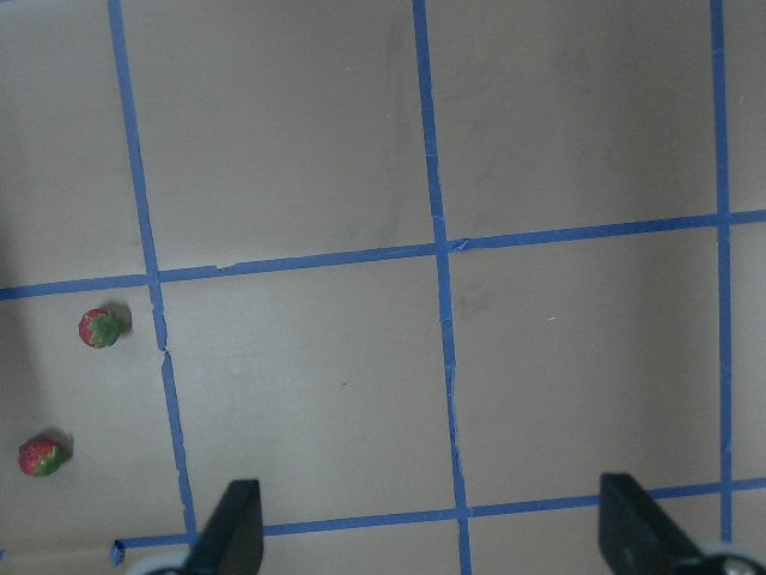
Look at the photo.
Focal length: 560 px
1. Should the hand be moved left or right to match up with the strawberry @ (99, 324)?
left
2. What's the camera's distance to the strawberry @ (99, 324) in cm? Just the number.
44.9
